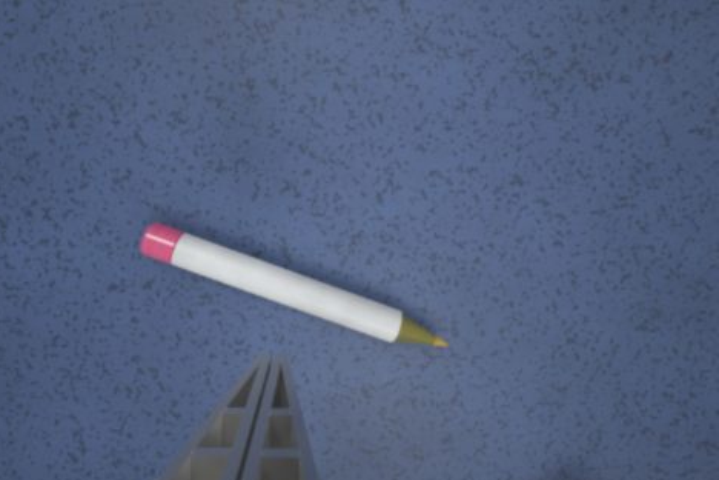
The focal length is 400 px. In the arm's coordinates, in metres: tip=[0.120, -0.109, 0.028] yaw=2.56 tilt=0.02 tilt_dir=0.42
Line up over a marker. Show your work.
Marker: pixel (283, 285)
Going straight down, the gripper lands at: (292, 296)
Error right in the picture: about -0.003 m
Error up in the picture: about 0.005 m
Picture right, in the arm's axes = (cos(yaw), sin(yaw)) = (cos(2.56), sin(2.56)) = (-0.836, 0.549)
Picture up, in the arm's axes = (-sin(yaw), cos(yaw)) = (-0.549, -0.836)
Move = error right * picture right + error up * picture up = -0.003 * (-0.836, 0.549) + 0.005 * (-0.549, -0.836) = (0.000, -0.006) m
Target = tip + move = (0.120, -0.109) + (0.000, -0.006) = (0.120, -0.115) m
Distance to move = sqrt(0.000^2 + (-0.006)^2) = 0.006 m
Lined up before moving (within 0.02 m)? 0.006 < 0.02, so yes
